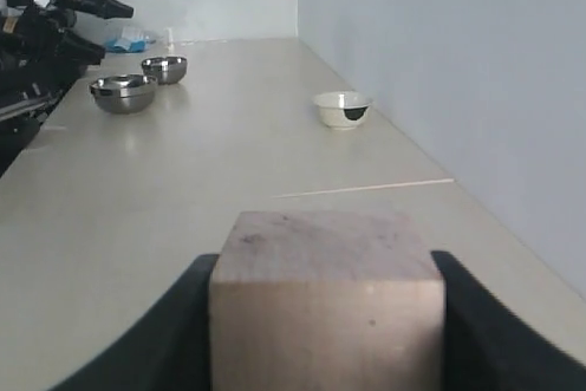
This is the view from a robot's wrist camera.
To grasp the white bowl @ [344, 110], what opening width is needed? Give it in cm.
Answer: 9.6 cm
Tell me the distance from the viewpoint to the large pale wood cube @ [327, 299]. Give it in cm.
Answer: 9.2 cm
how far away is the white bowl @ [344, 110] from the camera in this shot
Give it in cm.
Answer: 112.1 cm
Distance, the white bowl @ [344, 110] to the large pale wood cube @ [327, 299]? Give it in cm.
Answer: 103.3 cm
